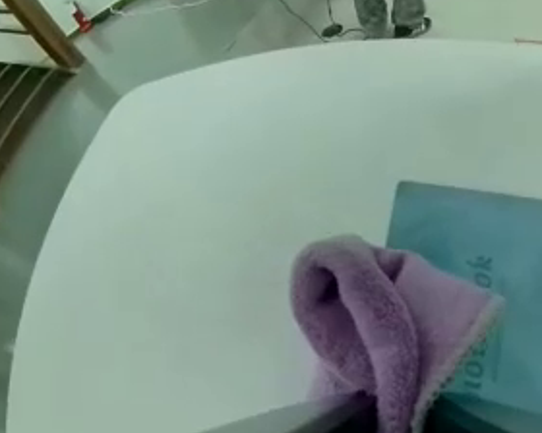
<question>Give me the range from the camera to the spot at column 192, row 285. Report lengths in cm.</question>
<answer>It's 19.6 cm away.</answer>
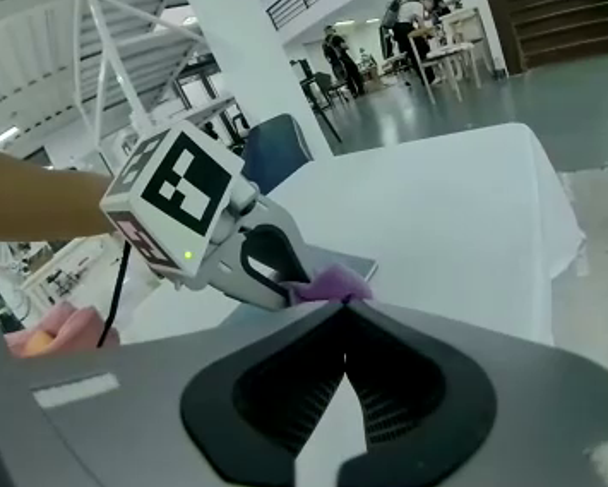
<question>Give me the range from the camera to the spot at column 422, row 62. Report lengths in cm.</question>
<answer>It's 162.1 cm away.</answer>
